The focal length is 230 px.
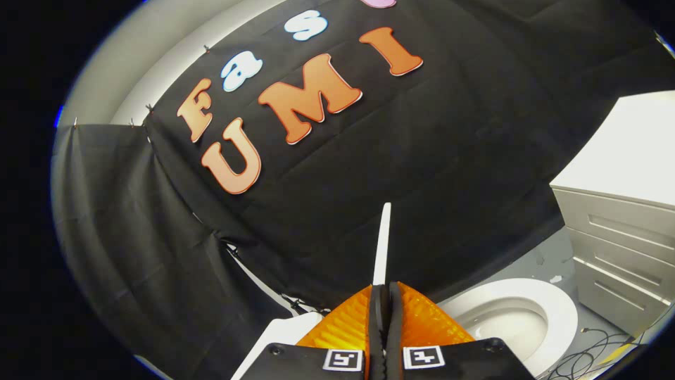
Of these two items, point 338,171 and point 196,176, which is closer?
point 338,171

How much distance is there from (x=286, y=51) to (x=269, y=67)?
12.5 cm

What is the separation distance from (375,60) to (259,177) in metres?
0.798

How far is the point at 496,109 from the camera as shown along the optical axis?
777 millimetres

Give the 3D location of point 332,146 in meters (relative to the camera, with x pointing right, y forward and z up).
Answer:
(-0.025, 0.948, 0.206)

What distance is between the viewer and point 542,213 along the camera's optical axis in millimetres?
826

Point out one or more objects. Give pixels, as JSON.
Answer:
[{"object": "toilet lid", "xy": [383, 241]}]

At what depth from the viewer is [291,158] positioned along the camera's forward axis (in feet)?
3.255

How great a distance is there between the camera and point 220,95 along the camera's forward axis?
1.009m

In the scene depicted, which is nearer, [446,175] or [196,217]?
[446,175]

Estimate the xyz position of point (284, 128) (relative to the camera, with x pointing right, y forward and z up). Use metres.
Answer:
(-0.240, 0.965, 0.305)

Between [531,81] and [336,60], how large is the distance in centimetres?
93.3

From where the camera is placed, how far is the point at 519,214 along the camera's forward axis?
86.4 centimetres

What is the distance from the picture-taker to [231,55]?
0.980 m

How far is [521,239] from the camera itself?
0.882 metres

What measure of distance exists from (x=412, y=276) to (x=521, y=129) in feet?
3.259

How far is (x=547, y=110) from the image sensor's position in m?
0.698

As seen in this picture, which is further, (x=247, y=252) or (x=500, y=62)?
(x=247, y=252)
